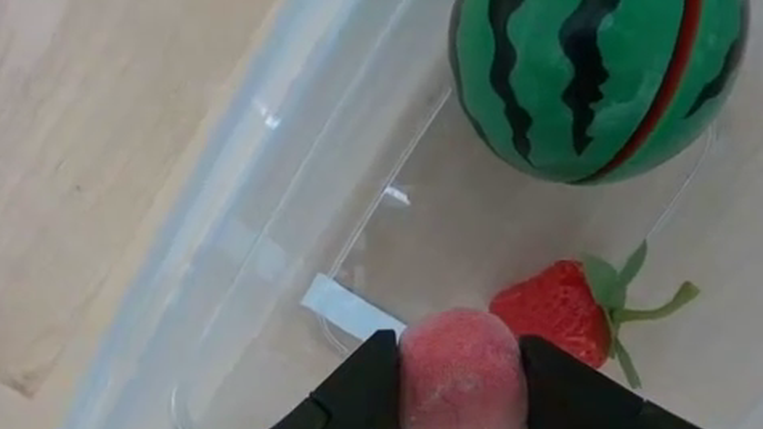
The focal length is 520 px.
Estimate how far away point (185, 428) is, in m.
0.174
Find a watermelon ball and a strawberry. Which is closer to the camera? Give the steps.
Watermelon ball: at (596, 58), depth ≈ 9.2 cm
Strawberry: at (564, 307), depth ≈ 14.1 cm
Depths: 9.2 < 14.1
Answer: watermelon ball
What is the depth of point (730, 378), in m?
0.172
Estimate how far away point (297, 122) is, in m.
0.153
